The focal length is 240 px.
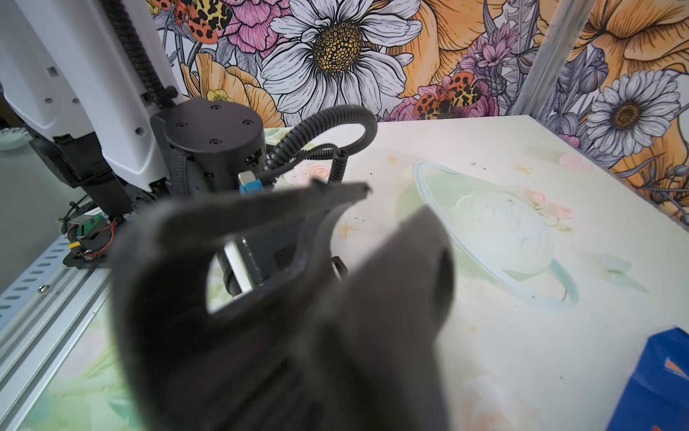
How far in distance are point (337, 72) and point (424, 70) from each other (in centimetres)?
18.8

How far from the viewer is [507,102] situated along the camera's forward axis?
0.571 meters

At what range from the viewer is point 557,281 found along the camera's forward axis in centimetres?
26.5

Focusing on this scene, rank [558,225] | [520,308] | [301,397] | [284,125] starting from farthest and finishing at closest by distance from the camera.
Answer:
[284,125] → [558,225] → [520,308] → [301,397]

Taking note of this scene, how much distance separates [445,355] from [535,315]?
10.5 cm

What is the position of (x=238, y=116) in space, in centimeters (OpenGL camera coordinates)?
(-7.1, 7.2, -17.2)

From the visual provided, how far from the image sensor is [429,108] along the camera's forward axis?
57.5 cm

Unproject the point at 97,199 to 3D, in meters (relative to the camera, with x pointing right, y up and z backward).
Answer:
(-0.310, 0.032, -0.309)

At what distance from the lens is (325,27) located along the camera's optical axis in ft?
1.537

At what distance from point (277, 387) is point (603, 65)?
658mm

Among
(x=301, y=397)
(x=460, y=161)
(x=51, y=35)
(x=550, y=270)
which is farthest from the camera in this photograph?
(x=460, y=161)

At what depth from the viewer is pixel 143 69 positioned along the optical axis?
158 millimetres

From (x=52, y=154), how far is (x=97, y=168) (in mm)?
35

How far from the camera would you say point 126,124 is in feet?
0.538

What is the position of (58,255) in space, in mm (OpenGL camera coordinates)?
(-371, -36, -319)

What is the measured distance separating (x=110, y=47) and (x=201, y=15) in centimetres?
42.0

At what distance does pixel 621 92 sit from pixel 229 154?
23.72 inches

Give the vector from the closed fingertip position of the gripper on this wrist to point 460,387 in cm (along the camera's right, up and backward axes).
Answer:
(10.1, -7.5, -10.5)

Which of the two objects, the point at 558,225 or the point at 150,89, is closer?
the point at 150,89

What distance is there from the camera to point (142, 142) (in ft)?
0.568

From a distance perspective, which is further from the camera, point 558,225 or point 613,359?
point 558,225

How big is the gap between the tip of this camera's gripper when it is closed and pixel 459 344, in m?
0.178

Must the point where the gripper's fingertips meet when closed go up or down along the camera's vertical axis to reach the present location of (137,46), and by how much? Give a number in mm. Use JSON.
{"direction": "up", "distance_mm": 157}

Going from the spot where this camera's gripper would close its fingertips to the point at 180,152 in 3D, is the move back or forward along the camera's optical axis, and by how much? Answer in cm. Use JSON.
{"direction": "forward", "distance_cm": 5.0}

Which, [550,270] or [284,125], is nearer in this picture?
[550,270]

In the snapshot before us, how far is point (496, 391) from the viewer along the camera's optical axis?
0.648 ft

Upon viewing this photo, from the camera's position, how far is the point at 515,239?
308 mm
